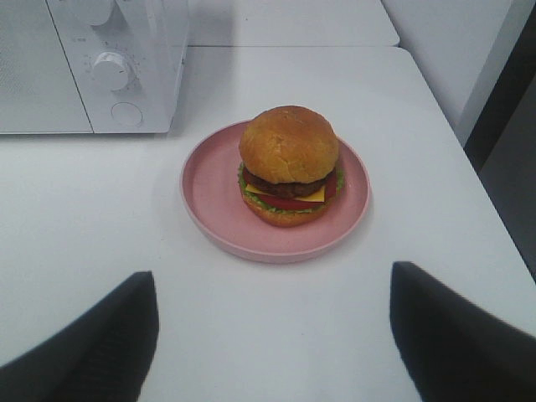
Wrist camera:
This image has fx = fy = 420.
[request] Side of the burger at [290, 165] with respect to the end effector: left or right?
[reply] Right
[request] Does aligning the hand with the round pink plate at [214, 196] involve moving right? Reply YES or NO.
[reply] NO
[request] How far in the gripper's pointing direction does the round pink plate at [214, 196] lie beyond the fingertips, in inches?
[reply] Roughly 12.8 in
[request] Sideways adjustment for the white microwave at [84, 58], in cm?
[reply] 18.6 cm left
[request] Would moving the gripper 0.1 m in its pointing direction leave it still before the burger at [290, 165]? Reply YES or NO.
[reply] YES
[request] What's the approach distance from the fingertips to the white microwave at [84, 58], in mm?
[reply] Roughly 366 mm
